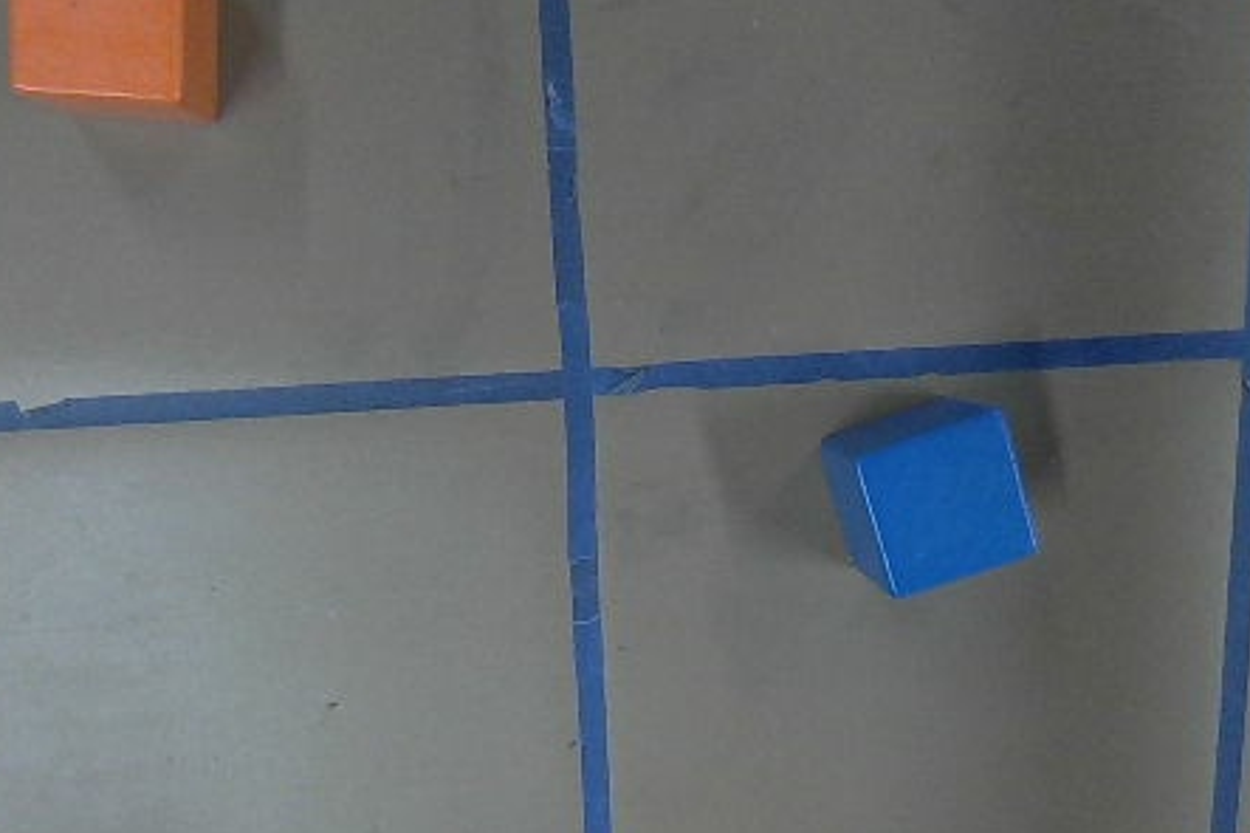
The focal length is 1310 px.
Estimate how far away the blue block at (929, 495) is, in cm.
42.2
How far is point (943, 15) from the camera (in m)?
0.43
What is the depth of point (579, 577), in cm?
46.8
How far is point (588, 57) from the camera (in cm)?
42.8
